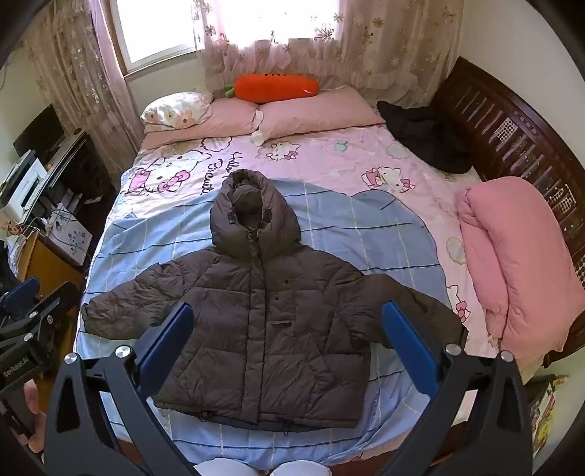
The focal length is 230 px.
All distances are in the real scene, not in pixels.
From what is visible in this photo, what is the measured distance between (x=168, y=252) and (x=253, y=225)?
31.6 cm

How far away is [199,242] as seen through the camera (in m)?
0.70

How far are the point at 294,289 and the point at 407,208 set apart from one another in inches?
20.68

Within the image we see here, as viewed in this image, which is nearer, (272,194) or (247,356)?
(247,356)

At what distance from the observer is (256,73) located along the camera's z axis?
41.56 inches

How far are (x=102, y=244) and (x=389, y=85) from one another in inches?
70.20

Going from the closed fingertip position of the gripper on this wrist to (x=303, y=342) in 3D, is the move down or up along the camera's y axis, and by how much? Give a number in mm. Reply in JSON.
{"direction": "down", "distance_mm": 223}

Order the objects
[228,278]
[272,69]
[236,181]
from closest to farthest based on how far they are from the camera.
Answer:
1. [228,278]
2. [236,181]
3. [272,69]

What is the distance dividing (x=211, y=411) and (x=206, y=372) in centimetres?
11.0

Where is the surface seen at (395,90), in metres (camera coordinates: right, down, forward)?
(0.687, -0.964, 1.101)

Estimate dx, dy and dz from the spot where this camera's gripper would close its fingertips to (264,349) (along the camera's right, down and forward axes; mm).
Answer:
(-65, 244, 395)

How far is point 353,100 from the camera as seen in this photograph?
108.3cm

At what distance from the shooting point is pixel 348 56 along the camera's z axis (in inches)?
38.17

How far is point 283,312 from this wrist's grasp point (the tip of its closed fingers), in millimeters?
466

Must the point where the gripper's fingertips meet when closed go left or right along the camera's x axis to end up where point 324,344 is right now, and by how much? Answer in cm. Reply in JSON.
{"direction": "right", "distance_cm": 8.6}

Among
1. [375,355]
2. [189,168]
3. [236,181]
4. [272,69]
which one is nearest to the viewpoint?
[375,355]

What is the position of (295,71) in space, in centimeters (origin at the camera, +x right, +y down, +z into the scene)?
(4.0, -99.8, 106.6)

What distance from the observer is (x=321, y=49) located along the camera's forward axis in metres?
0.94

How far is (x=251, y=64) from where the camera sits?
39.45 inches

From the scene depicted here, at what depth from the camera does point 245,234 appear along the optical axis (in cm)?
62.9

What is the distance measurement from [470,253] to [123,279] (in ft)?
4.12

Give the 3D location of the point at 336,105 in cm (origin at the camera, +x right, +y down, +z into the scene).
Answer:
(25.4, -72.4, 104.5)

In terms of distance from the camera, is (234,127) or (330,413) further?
(234,127)

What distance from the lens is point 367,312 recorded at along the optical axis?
1.717ft

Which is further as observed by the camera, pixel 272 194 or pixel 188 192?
pixel 188 192

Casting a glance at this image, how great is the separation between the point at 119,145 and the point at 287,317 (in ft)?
5.42

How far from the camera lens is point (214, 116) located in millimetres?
1011
